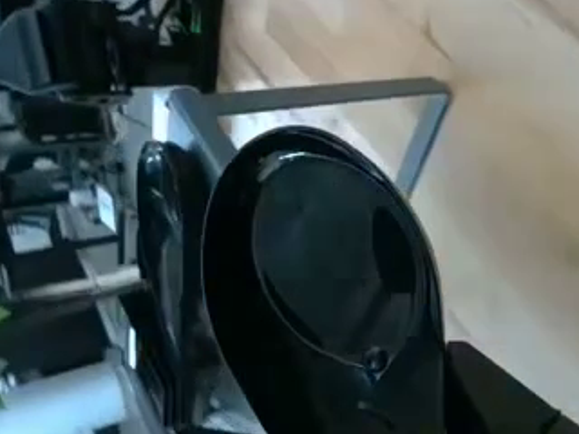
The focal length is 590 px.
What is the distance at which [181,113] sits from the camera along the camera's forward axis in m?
0.277

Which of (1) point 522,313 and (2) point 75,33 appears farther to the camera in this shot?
(2) point 75,33

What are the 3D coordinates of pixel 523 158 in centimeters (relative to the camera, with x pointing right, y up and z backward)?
(12.3, 3.1, -29.4)

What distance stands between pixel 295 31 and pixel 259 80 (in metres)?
0.088

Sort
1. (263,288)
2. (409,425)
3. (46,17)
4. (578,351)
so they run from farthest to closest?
(46,17)
(578,351)
(263,288)
(409,425)

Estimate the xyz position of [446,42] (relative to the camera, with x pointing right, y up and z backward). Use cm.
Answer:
(9.0, 10.0, -33.2)

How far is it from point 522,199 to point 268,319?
0.627 ft

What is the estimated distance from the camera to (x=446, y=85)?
1.104 feet

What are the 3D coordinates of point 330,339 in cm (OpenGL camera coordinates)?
(1.1, -3.1, -14.9)

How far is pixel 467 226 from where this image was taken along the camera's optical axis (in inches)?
13.25

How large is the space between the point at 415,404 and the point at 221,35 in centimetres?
59.3

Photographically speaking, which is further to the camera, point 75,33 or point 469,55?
point 75,33

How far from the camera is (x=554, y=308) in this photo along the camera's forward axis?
28.8 centimetres

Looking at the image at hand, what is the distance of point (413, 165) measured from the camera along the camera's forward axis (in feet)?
1.208

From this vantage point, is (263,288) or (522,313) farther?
(522,313)

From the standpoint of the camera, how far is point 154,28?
62.5cm

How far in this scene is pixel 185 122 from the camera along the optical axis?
273mm

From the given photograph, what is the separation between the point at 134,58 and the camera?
0.608 metres

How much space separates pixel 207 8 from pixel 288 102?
0.327m

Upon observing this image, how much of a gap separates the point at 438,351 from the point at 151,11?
633mm

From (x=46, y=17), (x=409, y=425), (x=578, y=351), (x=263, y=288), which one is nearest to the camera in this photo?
(x=409, y=425)

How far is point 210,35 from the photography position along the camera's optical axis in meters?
0.621

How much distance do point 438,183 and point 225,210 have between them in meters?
0.223
